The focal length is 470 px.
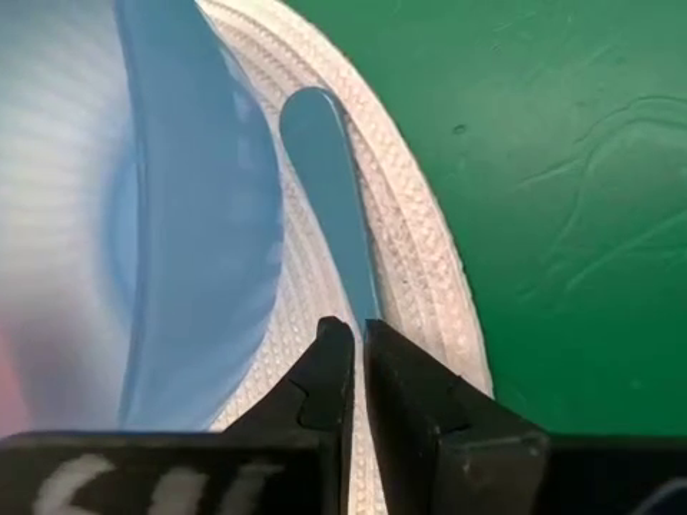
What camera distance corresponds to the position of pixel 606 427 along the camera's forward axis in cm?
10.6

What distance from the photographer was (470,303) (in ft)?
0.397

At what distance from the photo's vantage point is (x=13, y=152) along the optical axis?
0.589ft

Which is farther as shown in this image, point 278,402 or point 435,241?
point 435,241

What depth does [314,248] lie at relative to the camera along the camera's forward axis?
0.137m

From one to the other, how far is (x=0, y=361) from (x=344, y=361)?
16.6 cm

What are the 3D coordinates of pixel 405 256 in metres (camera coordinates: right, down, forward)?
(0.016, 0.000, 0.126)

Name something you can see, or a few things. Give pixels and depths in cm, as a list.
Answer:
- thin light-blue spoon [317,170]: 13.5 cm
- bowl [22,228]: 18.6 cm

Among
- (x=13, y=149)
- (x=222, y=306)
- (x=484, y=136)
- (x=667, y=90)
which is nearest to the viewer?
(x=667, y=90)

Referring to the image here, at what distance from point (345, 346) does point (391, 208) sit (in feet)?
0.160

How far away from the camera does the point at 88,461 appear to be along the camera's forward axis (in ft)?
0.111

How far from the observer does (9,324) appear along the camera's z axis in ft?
0.596

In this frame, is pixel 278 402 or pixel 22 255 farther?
pixel 22 255

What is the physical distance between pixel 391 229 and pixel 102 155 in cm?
13.0

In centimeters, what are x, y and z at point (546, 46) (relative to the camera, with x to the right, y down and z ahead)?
(4.7, -4.9, 11.1)

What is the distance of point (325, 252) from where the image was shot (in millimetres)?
135

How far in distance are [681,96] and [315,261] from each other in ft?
0.303

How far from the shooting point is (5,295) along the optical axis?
0.600ft
